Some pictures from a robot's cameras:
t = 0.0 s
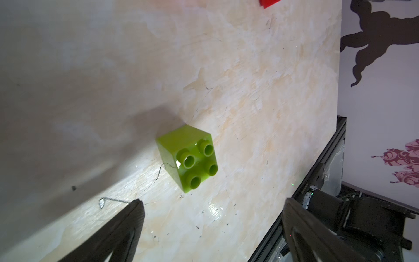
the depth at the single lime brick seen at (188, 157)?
3.9 inches.
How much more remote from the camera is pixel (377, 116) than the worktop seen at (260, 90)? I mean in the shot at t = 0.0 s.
9.6 inches.
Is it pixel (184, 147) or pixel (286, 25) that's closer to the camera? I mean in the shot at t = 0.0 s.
Pixel (184, 147).
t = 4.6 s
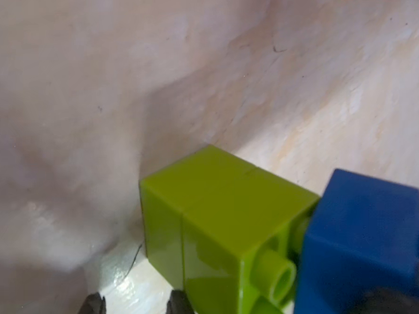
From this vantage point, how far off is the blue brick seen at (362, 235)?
3.2 inches.
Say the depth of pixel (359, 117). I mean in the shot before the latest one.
18.7 inches.
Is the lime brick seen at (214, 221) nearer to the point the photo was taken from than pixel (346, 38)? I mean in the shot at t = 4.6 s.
Yes.
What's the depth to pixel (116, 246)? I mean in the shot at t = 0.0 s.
2.9 inches.
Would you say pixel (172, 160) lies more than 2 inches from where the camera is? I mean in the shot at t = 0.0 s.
Yes.
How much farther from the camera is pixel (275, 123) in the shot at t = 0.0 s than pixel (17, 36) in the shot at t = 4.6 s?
7.1 inches.
